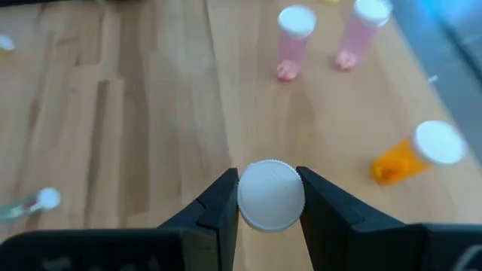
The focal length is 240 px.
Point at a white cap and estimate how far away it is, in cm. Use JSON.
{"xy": [269, 188], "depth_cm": 9.0}
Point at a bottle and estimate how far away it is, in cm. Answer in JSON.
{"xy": [297, 18], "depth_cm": 17.8}
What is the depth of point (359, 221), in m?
0.06
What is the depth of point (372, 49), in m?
0.25
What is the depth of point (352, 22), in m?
0.19
